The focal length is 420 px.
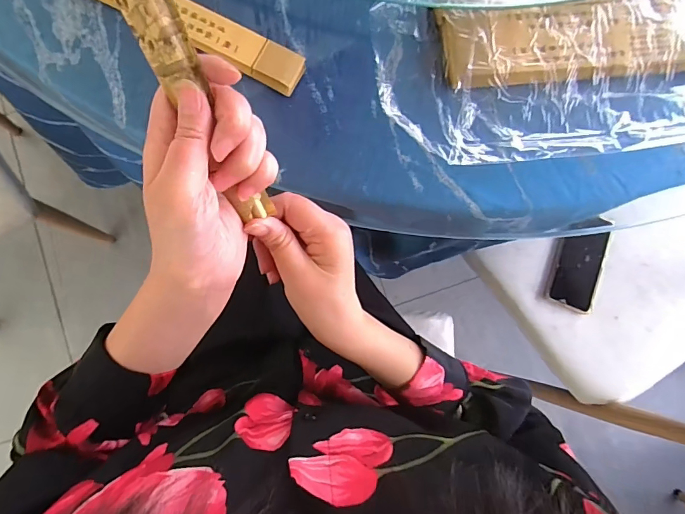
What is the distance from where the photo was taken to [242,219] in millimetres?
278

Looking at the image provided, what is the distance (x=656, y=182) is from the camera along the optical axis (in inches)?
15.85

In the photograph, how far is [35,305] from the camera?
1.007m

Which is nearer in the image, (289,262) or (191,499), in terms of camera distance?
(191,499)

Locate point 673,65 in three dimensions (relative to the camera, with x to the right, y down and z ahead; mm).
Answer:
(293, -171, 393)

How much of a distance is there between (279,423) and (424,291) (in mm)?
841

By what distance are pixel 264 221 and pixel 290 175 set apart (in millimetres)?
99

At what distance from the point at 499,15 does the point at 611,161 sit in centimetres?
16.6

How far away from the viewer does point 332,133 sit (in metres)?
0.370

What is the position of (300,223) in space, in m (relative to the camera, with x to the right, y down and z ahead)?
(-0.031, -0.023, 0.292)

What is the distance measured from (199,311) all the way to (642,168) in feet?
1.340

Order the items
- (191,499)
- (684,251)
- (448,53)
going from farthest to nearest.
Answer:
(684,251)
(448,53)
(191,499)

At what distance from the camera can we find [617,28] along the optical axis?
1.270ft

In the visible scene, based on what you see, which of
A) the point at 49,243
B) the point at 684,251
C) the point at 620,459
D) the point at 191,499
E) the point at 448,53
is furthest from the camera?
the point at 620,459

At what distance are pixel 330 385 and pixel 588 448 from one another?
0.979 meters

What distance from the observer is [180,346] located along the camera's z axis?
0.289 m

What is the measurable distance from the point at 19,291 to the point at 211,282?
101.4 centimetres

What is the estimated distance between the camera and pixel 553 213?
39.3 cm

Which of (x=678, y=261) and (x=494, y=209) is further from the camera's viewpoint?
(x=678, y=261)

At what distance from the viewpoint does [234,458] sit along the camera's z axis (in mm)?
257

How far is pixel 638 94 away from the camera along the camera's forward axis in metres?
0.397

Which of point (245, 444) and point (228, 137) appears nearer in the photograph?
point (228, 137)

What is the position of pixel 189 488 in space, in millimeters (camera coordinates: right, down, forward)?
(-86, 129, 231)
